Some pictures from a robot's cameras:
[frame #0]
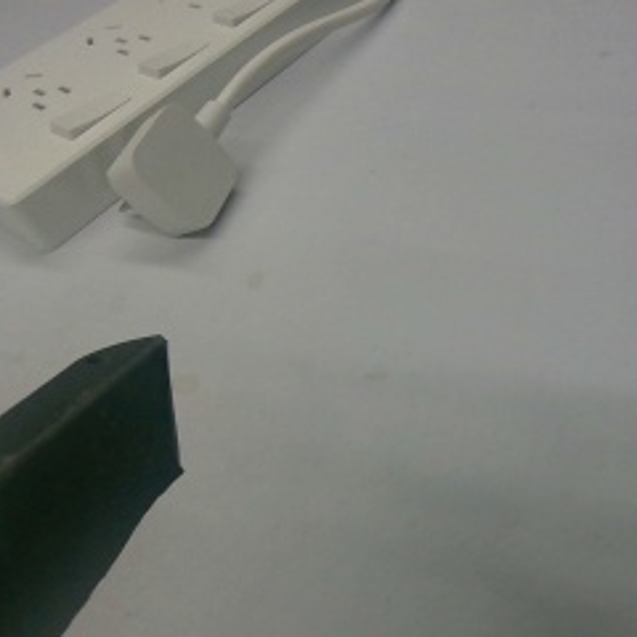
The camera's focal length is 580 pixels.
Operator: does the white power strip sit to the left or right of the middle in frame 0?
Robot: left
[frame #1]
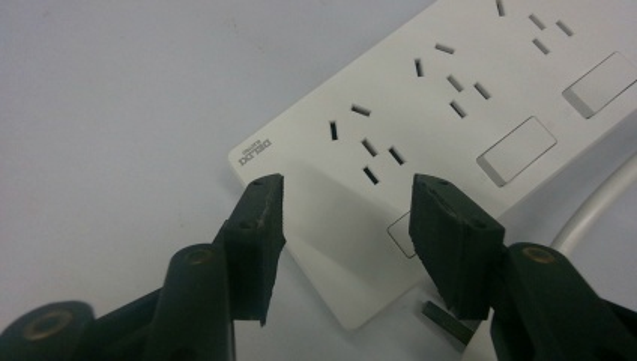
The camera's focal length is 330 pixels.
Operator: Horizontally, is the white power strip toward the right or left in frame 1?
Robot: right
